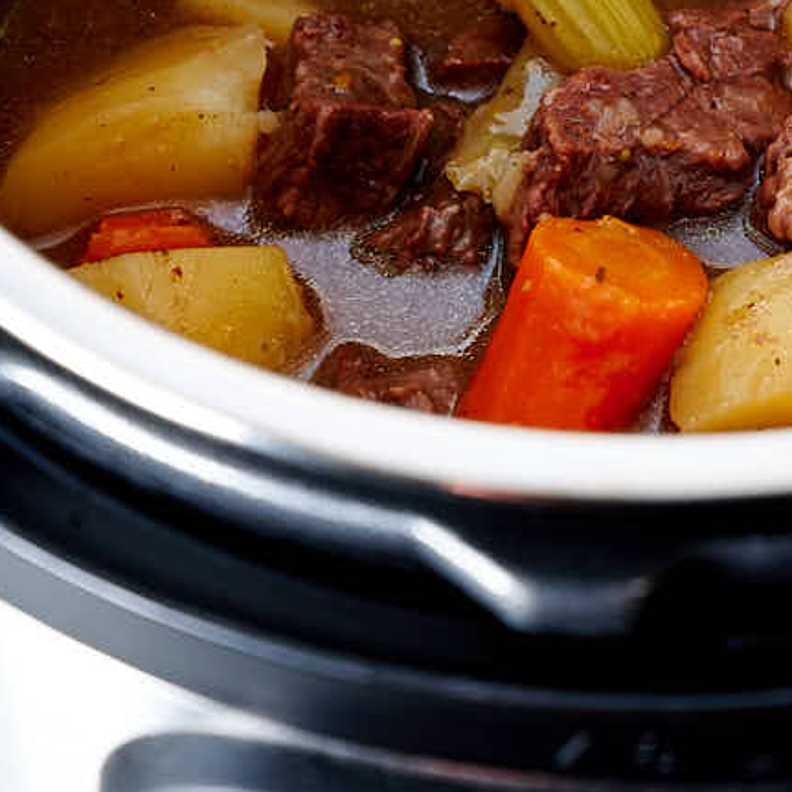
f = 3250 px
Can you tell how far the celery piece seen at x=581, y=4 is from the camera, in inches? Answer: 19.9 in
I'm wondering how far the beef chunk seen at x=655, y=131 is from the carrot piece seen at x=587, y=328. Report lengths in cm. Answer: 4.1 cm
